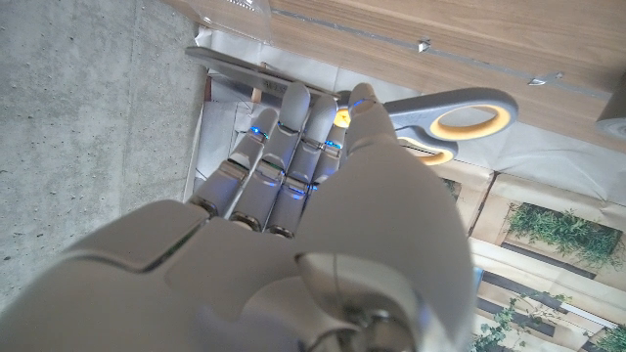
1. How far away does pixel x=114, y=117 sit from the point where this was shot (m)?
0.560
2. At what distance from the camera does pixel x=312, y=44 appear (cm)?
49.6
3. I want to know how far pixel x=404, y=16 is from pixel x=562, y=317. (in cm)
84.7
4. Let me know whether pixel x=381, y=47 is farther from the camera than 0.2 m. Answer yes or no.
Yes.
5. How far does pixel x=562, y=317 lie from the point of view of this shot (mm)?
592
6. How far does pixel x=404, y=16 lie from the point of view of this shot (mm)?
271
